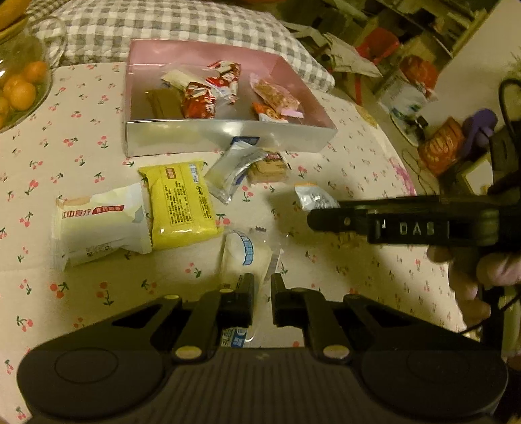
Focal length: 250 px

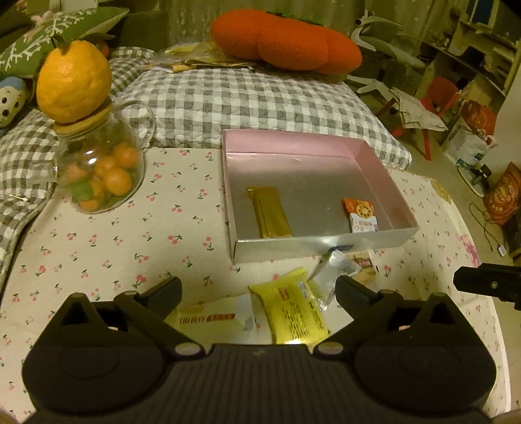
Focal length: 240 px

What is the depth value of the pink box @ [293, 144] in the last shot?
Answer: about 14.8 in
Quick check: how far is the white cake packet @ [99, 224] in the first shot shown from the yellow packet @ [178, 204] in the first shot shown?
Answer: about 2.6 in
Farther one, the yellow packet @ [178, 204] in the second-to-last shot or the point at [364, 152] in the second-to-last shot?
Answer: the point at [364, 152] in the second-to-last shot
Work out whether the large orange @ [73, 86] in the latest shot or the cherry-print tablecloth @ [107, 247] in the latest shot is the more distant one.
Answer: the cherry-print tablecloth
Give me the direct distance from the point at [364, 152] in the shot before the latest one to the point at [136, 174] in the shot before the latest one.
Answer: about 13.8 in
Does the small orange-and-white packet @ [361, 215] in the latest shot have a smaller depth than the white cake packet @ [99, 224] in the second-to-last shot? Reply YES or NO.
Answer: NO
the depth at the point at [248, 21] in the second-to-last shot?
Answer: about 14.2 in
